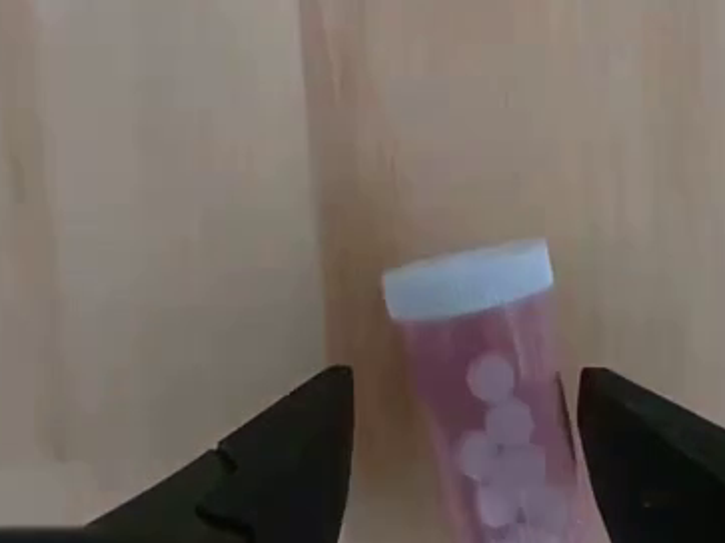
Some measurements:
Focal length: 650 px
In its own frame, the gripper should go toward the white cap at pixel x=466, y=280 by 3 mm to the left and 18 mm up.
Measured from the fingertips, the pink vial at pixel x=490, y=466 is 14 mm away.
The estimated depth of the white cap at pixel x=466, y=280 from the camera is 106 mm.
